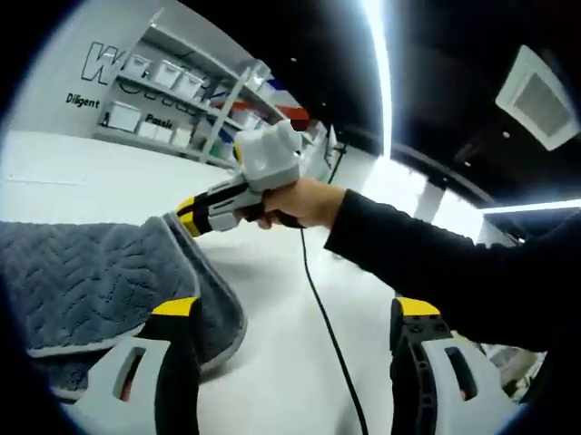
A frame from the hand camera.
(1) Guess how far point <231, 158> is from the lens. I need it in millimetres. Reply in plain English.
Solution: From the lens, point <231, 158> is about 2775 millimetres away.
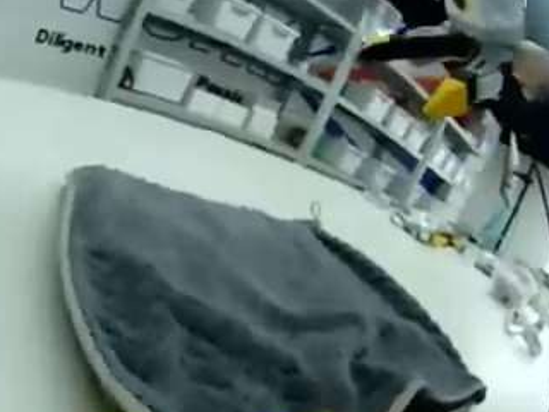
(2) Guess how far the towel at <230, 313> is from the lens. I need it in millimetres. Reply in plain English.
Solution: From the lens, the towel at <230, 313> is about 215 millimetres away.
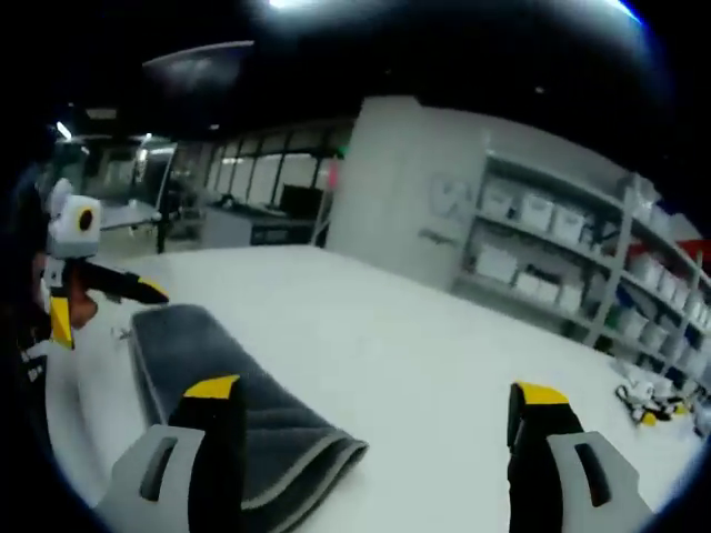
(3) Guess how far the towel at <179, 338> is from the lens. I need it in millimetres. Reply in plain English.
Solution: From the lens, the towel at <179, 338> is about 244 millimetres away.
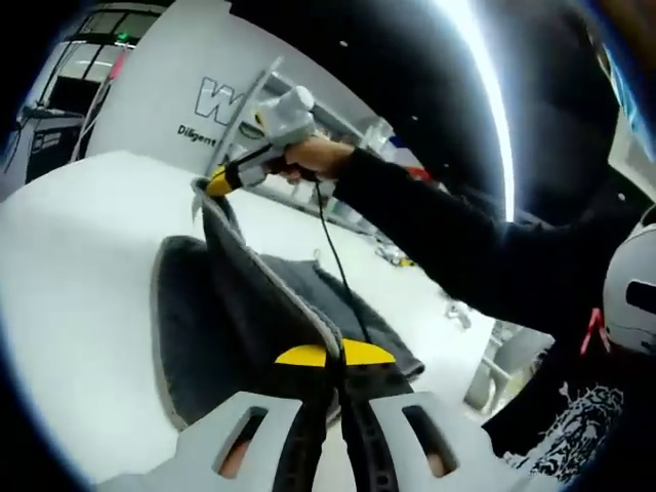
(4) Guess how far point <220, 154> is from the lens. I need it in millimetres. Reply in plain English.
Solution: From the lens, point <220, 154> is about 1764 millimetres away.
